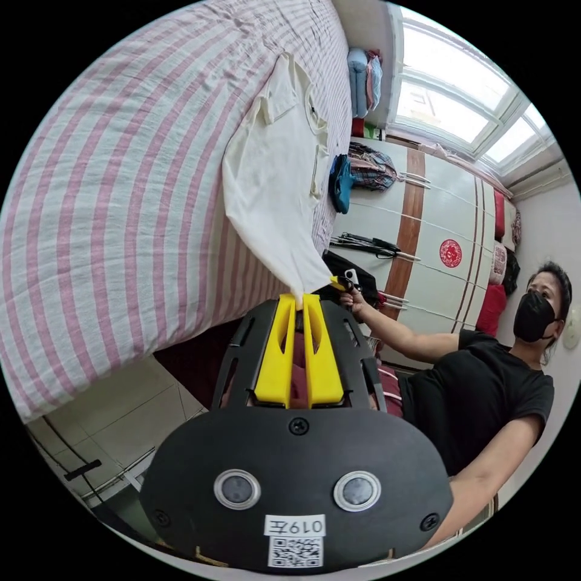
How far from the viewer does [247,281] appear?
336 millimetres

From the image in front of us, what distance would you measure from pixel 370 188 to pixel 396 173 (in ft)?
1.336

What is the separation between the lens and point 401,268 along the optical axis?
159.8 cm

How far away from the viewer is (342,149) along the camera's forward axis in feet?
2.872

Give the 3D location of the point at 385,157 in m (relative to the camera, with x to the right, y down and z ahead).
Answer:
(1.018, -1.488, 1.322)

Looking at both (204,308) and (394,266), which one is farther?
(394,266)

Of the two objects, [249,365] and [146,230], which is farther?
[146,230]

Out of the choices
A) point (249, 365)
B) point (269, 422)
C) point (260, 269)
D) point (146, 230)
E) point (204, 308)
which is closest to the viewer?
point (269, 422)

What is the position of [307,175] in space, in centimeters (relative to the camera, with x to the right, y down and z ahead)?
(4.7, -37.3, 45.9)

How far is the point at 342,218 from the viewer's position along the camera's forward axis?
173.5cm

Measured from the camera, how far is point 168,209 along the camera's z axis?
146 mm

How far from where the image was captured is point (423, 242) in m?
1.460

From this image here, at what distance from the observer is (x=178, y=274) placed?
0.610 ft

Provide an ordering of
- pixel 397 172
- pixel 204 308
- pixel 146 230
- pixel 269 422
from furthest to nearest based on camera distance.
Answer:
pixel 397 172, pixel 204 308, pixel 146 230, pixel 269 422

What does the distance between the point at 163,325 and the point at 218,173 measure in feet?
0.717

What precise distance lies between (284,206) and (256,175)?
15.0 cm

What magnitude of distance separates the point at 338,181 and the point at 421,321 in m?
1.733

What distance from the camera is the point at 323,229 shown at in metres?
0.882

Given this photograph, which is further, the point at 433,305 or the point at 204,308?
the point at 433,305

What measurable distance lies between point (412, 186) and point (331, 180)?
1.421 m

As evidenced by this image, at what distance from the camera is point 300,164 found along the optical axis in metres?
0.393

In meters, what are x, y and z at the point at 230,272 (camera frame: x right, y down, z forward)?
(-0.107, -0.037, 0.280)

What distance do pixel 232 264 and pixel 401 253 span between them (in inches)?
72.64
